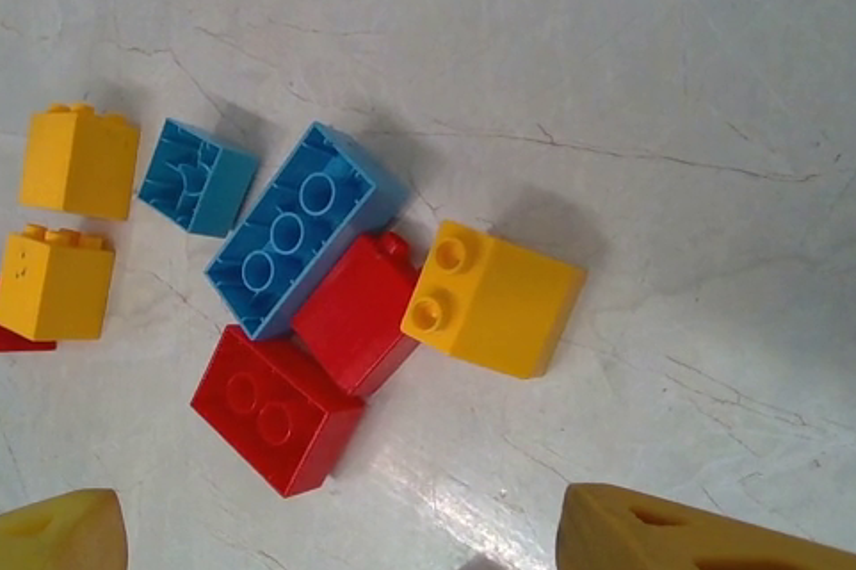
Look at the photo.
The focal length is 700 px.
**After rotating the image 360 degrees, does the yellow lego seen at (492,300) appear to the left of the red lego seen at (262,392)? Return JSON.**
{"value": "no"}

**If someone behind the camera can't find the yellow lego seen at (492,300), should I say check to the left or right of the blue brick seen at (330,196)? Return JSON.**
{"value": "right"}

